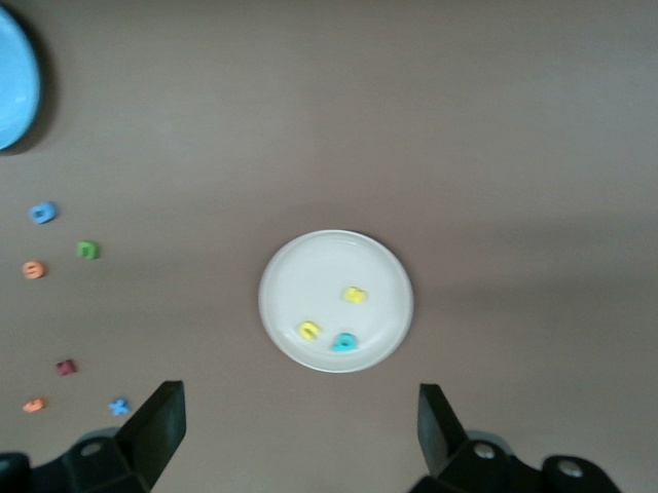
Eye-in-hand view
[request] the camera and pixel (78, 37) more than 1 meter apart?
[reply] no
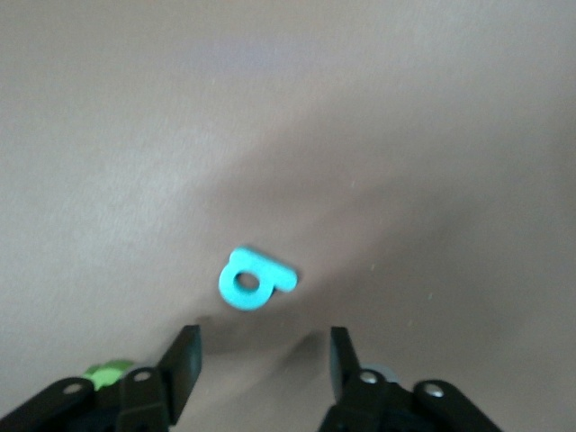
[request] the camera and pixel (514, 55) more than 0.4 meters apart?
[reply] no
